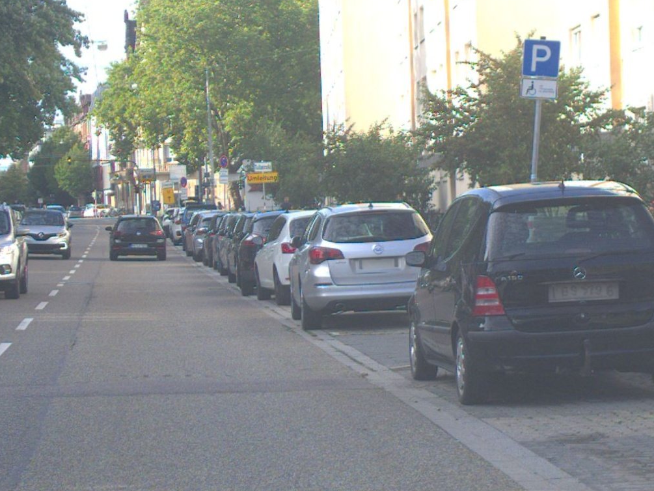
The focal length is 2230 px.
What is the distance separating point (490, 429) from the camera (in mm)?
14967

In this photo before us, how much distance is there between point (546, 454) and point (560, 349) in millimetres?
2255

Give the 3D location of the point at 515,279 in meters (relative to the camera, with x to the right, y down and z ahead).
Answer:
(1.32, 0.24, 15.78)

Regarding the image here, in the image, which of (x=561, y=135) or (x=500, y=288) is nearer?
(x=500, y=288)

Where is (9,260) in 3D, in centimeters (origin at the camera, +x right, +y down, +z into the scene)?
(-548, 26, 3828)

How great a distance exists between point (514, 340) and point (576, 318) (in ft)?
1.54

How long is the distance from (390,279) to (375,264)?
26 centimetres

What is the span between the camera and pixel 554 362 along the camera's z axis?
15745mm

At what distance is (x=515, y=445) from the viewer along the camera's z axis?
1403 cm

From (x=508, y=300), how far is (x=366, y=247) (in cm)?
1050

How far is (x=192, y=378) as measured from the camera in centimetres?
1996

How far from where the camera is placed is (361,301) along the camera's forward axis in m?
26.1

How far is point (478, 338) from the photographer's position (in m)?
15.8

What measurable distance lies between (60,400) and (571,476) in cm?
652

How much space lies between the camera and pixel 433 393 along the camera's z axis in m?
18.0

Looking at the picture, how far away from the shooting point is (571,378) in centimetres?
1581

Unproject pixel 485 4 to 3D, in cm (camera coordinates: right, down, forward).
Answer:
(494, -747, 6990)

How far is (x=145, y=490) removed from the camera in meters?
12.1

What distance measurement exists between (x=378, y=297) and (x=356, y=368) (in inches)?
209
